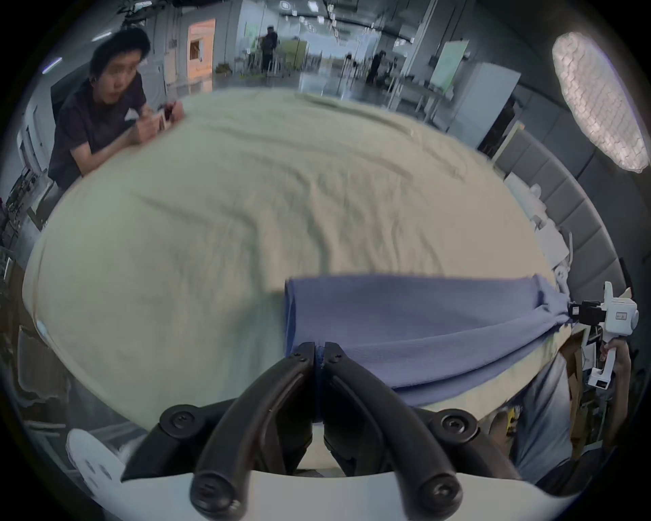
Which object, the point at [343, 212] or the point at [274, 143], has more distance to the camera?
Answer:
point at [274, 143]
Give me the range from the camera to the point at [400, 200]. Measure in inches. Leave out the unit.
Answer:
11.7
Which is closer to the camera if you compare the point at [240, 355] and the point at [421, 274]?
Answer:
point at [240, 355]
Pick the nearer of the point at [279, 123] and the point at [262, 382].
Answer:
point at [262, 382]
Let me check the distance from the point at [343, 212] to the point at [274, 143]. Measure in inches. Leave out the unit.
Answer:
8.3
